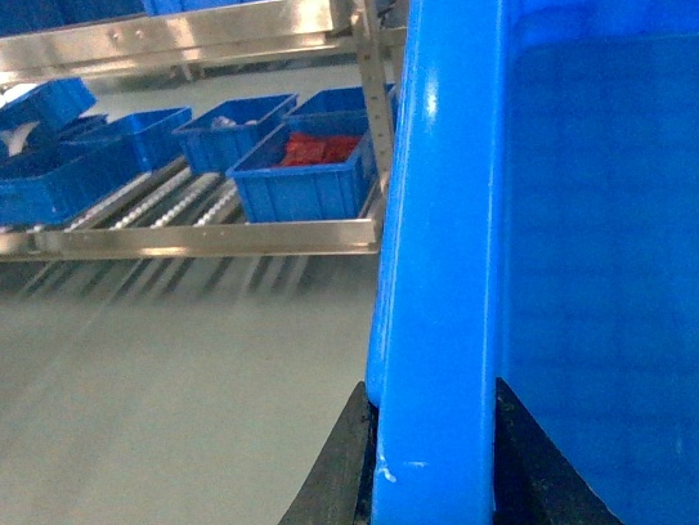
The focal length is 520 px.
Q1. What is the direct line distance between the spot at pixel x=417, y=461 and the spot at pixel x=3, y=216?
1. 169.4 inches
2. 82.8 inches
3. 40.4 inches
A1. 2

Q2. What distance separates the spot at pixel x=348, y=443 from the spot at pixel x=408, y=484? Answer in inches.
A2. 0.4 inches

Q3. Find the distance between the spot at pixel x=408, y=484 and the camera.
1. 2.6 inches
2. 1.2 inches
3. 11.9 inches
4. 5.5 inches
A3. 1

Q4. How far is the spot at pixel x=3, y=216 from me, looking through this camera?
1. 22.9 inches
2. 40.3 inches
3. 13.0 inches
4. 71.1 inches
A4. 4

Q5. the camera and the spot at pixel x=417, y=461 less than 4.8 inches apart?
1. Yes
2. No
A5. 1

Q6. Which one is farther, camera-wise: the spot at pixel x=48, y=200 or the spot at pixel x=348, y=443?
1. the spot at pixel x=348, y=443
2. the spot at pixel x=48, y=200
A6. 2

